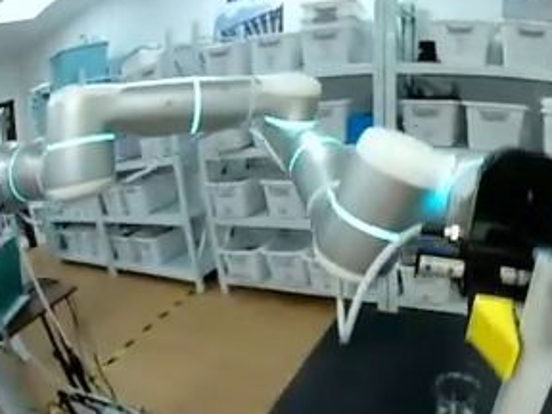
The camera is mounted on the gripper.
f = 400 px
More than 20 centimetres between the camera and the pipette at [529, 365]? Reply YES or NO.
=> NO
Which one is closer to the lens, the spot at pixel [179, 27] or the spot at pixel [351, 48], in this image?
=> The spot at pixel [351, 48]
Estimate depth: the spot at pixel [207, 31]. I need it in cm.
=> 293 centimetres
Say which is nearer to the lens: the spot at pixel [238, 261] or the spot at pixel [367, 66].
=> The spot at pixel [367, 66]
